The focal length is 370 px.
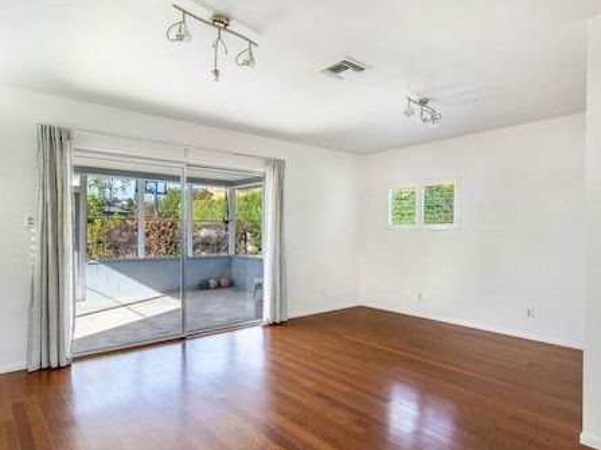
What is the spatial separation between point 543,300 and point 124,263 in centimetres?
511

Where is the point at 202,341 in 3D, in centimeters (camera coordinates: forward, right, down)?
(437, -121, 143)

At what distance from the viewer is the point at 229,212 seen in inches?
211

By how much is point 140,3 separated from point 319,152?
4.09 m

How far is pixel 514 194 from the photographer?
4836mm

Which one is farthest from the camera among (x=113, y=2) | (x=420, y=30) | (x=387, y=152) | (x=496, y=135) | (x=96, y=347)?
(x=387, y=152)

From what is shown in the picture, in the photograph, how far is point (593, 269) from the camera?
2.35m

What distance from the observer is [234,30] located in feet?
7.97

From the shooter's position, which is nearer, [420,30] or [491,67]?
[420,30]

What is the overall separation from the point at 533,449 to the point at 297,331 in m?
2.99

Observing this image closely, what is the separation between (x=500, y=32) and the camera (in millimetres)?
2564

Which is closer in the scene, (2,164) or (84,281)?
(2,164)

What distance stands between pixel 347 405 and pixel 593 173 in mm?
2251

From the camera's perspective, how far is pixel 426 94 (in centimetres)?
368

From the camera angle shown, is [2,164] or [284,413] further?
[2,164]

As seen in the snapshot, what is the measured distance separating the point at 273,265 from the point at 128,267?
1.90 metres

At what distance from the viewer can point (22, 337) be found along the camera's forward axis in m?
3.31

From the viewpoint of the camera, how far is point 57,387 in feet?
9.67

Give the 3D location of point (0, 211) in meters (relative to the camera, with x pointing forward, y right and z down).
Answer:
(3.24, -2.77, -0.12)

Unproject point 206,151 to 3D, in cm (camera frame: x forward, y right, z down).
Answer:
(465, -121, -93)

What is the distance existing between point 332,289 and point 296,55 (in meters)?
4.17

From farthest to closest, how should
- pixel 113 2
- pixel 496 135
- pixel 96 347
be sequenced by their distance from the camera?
pixel 496 135, pixel 96 347, pixel 113 2

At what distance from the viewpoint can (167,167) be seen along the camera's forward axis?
4436 millimetres
